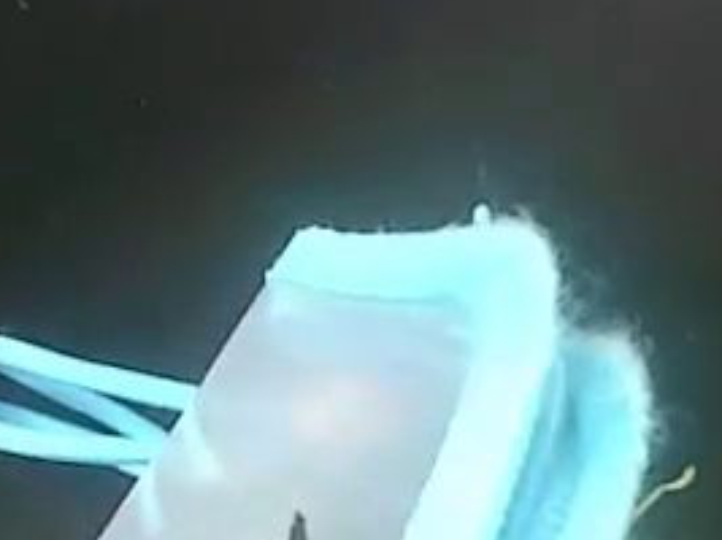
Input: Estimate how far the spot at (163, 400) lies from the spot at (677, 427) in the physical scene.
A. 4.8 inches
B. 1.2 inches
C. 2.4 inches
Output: A.
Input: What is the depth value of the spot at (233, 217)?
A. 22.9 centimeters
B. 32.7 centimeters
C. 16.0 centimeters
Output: B.
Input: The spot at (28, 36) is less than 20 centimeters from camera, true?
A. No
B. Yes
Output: A.
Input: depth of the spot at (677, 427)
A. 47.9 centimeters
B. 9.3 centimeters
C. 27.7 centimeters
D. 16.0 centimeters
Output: C.
